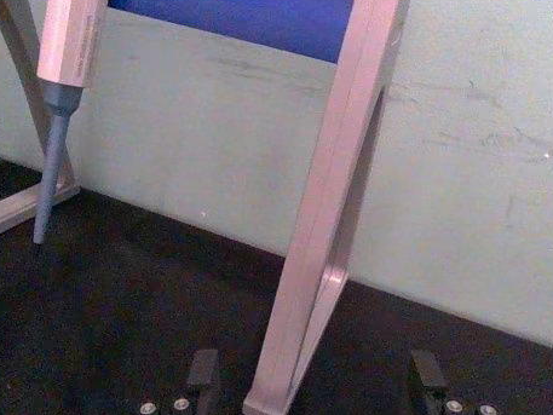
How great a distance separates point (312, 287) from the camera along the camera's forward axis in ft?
0.86

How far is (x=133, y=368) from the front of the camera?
1.025 feet

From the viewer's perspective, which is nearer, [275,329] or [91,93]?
[275,329]

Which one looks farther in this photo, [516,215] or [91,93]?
[91,93]

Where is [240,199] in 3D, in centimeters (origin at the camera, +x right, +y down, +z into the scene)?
(-3.3, -0.8, 44.7)

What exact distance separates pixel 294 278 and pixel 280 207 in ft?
0.57

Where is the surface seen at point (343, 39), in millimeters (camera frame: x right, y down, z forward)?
(33, -83, 234)

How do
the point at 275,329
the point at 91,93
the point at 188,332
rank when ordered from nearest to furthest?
the point at 275,329, the point at 188,332, the point at 91,93

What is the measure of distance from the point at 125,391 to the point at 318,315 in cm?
14.7

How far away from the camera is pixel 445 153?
361mm

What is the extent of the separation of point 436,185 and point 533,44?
0.391 feet

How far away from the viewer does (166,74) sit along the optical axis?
0.42 metres

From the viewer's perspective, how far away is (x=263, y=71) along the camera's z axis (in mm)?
391

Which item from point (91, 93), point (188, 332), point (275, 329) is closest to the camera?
point (275, 329)

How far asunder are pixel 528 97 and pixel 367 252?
175 mm

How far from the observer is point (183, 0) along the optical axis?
0.26 meters

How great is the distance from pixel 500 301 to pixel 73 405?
0.33m

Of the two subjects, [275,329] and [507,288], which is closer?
[275,329]

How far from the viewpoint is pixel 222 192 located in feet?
1.48

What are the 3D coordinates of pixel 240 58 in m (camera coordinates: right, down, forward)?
(-0.030, -0.122, 0.394)

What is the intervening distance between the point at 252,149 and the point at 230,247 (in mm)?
94

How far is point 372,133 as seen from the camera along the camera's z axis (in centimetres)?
30.0

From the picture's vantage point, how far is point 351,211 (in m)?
0.36
